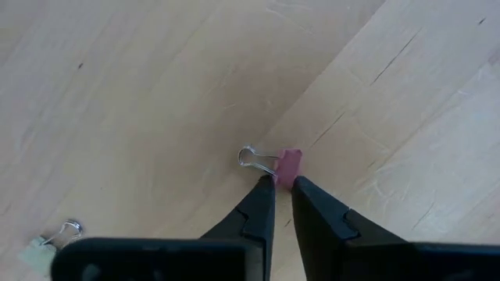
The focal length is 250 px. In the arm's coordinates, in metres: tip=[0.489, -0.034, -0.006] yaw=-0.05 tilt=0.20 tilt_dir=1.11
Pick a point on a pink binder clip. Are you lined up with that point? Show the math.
Pink binder clip: pixel (285, 172)
Where the gripper would land: (275, 187)
Gap right in the picture: about 0.004 m
Gap up in the picture: about 0.007 m
Picture right, in the arm's axes = (cos(yaw), sin(yaw)) = (cos(-0.05), sin(-0.05)) = (0.999, -0.050)
Picture up, in the arm's axes = (-sin(yaw), cos(yaw)) = (0.050, 0.999)
Move = gap right * picture right + gap up * picture up = 0.004 * (0.999, -0.050) + 0.007 * (0.050, 0.999) = (0.004, 0.007) m
Goal = tip + move = (0.489, -0.034) + (0.004, 0.007) = (0.493, -0.027) m
Length of the move = sqrt(0.004^2 + 0.007^2) = 0.008 m
Lined up (within 0.02 m)? 0.008 < 0.02, so yes
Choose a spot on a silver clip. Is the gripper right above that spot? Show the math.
Silver clip: pixel (247, 148)
Where the gripper would land: (275, 187)
Gap right in the picture: about -0.012 m
Gap up in the picture: about 0.017 m
Picture right, in the arm's axes = (cos(yaw), sin(yaw)) = (cos(-0.05), sin(-0.05)) = (0.999, -0.050)
Picture up, in the arm's axes = (-sin(yaw), cos(yaw)) = (0.050, 0.999)
Move = gap right * picture right + gap up * picture up = -0.012 * (0.999, -0.050) + 0.017 * (0.050, 0.999) = (-0.011, 0.018) m
Goal = tip + move = (0.489, -0.034) + (-0.011, 0.018) = (0.478, -0.016) m
Length of the move = sqrt((-0.011)^2 + 0.018^2) = 0.021 m
Lined up (within 0.02 m)? 0.021 >= 0.02, so no
